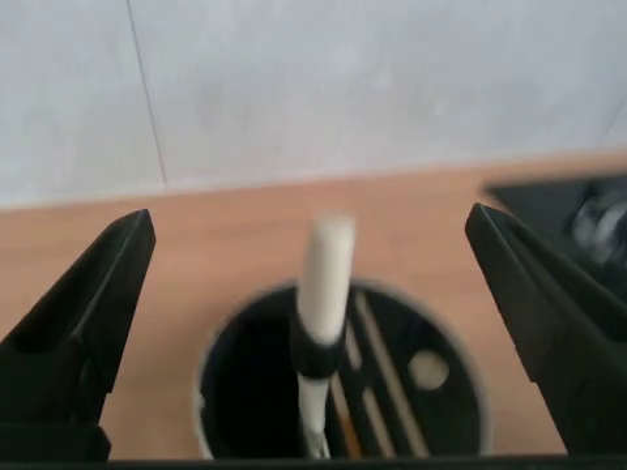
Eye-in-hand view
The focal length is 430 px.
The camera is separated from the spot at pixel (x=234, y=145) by 66 centimeters.
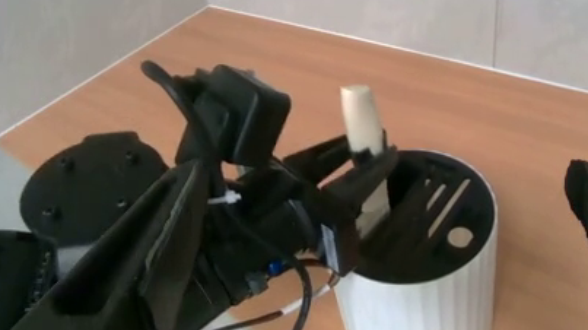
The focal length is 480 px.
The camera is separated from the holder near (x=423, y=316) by 38 centimeters.
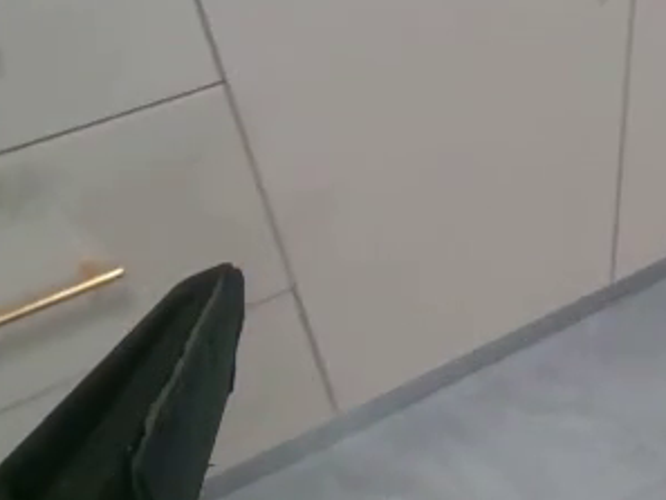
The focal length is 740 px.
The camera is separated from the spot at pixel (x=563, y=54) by 77 centimeters.
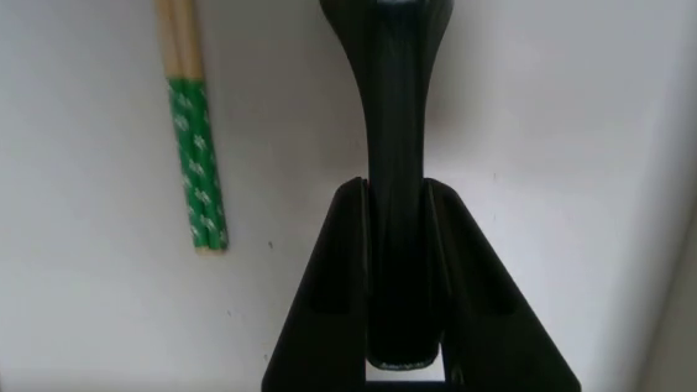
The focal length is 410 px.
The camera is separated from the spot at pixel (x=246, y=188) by 21 centimeters.
